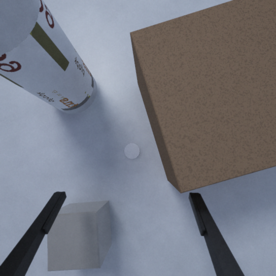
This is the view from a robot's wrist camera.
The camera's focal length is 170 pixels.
the bottle up/down from approach axis (gripper frame): Up by 9.6 centimeters.
the bottle lateral offset from jaws: Left by 6.3 centimeters.
pre-approach end effector alignment for the box seen at (211,91): Right by 6.3 centimeters, up by 7.4 centimeters.
